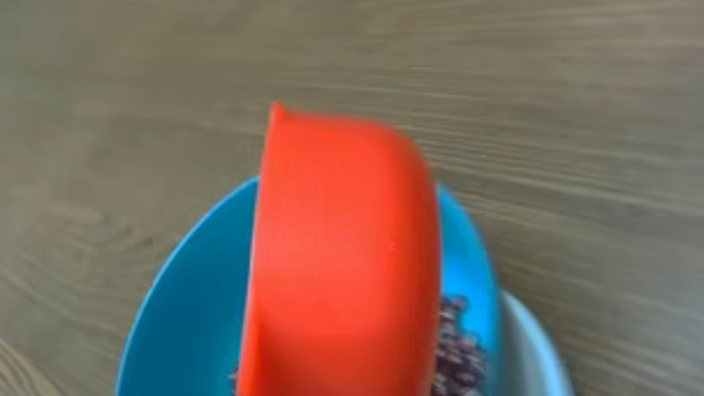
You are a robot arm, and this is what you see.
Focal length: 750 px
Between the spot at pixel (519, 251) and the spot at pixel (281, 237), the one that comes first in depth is the spot at pixel (281, 237).
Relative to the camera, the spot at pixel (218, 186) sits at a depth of 50.6 cm.
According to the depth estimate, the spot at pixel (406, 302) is 13.1 cm from the camera.
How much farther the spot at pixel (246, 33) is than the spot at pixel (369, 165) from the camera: 43.8 cm.
